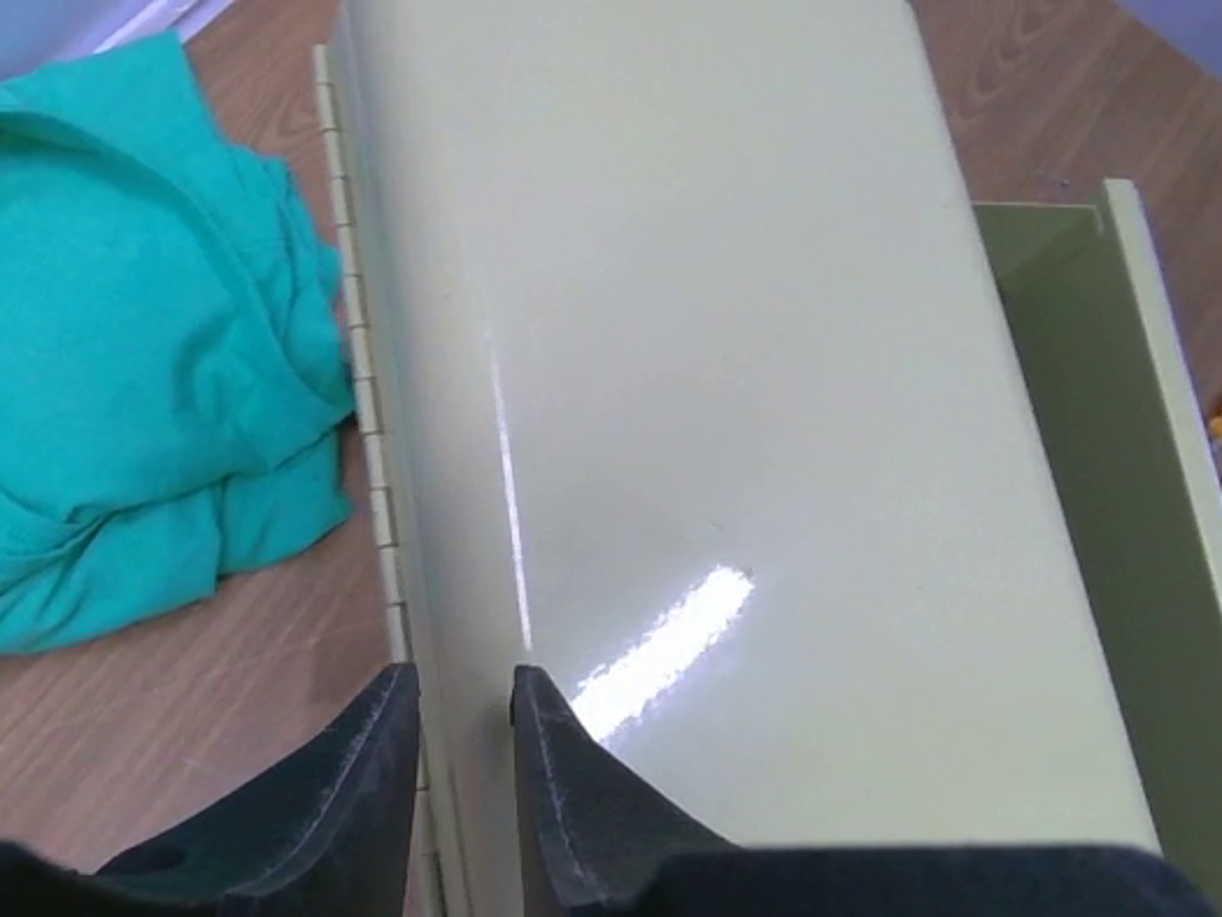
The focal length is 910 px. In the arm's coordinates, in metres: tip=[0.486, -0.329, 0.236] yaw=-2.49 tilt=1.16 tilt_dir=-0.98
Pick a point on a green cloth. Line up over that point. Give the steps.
Green cloth: at (45, 359)
Going straight down, the gripper lands at: (454, 695)
Error right in the picture ≈ -0.133 m
Error up in the picture ≈ 0.137 m
Picture right, in the arm's axes = (cos(yaw), sin(yaw)) = (cos(-2.49), sin(-2.49)) = (-0.795, -0.606)
Picture up, in the arm's axes = (-sin(yaw), cos(yaw)) = (0.606, -0.795)
Move = error right × picture right + error up × picture up = -0.133 × (-0.795, -0.606) + 0.137 × (0.606, -0.795) = (0.189, -0.028) m
Goal = tip + move = (0.486, -0.329) + (0.189, -0.028) = (0.675, -0.357) m
Length of the move = √(0.189² + (-0.028)²) = 0.191 m
Already lined up (within 0.02 m)? 0.191 ≥ 0.02, so no
